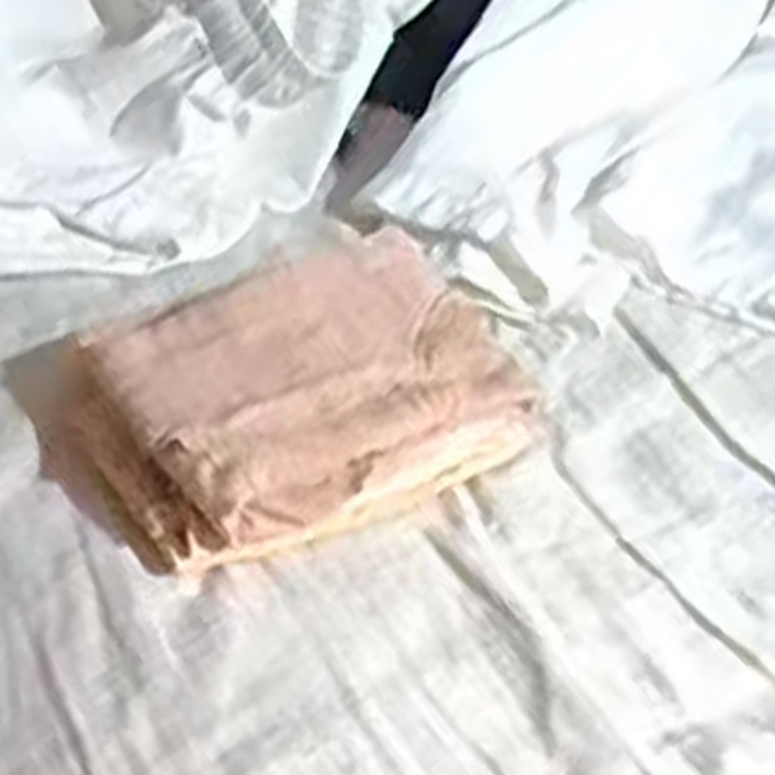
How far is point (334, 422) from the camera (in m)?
0.497
